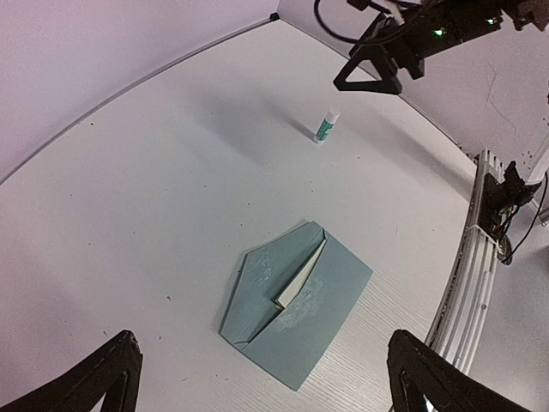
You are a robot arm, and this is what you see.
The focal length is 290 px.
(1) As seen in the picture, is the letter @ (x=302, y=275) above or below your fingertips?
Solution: Above.
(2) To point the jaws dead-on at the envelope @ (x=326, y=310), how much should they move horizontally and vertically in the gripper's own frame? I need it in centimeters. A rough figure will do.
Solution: 8 centimeters to the right, 22 centimeters down.
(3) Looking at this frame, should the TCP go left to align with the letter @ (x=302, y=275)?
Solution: No.
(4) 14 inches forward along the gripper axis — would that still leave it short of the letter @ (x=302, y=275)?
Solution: No.
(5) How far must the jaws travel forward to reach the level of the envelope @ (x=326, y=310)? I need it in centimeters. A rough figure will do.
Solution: 23 centimeters.
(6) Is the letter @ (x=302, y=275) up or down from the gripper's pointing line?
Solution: Down.
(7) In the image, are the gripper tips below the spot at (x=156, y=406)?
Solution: No.
